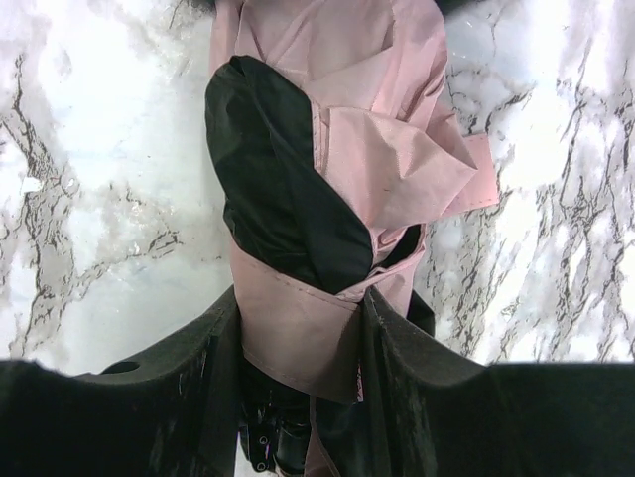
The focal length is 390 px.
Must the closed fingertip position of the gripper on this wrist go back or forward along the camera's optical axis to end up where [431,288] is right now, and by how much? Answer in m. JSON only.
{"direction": "forward", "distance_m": 0.020}

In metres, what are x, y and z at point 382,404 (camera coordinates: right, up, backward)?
(0.015, -0.040, -0.095)

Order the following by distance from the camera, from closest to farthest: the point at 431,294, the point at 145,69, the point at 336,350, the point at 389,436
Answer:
1. the point at 389,436
2. the point at 336,350
3. the point at 145,69
4. the point at 431,294

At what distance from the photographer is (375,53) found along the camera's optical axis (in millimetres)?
97

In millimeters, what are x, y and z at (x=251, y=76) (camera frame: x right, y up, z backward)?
(-17, 40, -94)

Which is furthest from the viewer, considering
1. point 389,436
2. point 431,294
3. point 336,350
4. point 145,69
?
point 431,294

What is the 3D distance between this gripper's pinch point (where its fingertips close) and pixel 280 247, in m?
0.046

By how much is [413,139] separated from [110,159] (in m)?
0.111

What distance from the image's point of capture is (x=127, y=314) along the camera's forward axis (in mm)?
154

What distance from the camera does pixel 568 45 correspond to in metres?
0.159

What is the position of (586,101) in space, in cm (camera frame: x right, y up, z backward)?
(11.4, 5.9, -16.4)

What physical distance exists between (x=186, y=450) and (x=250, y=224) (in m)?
0.057

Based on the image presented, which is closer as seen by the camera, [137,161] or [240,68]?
[240,68]

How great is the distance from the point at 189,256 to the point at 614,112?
0.623 ft

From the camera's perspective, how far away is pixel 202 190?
5.90 inches

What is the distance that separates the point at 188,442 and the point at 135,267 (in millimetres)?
92

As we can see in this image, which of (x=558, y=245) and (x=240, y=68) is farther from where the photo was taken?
(x=558, y=245)

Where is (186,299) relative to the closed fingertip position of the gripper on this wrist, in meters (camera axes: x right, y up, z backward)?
(-0.048, -0.004, -0.007)

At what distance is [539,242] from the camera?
172 mm

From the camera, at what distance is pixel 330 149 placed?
0.098 m

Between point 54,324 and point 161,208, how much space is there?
0.205 ft

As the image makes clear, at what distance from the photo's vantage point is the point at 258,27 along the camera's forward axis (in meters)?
0.100

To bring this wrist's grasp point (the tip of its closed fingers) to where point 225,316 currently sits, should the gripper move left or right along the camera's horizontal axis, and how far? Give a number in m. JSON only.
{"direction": "left", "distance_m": 0.021}

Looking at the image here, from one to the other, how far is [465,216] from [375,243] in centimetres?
7.2

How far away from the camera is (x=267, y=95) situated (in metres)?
0.095

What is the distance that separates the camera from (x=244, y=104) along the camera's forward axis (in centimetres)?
9.7

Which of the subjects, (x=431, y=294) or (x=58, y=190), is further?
(x=431, y=294)
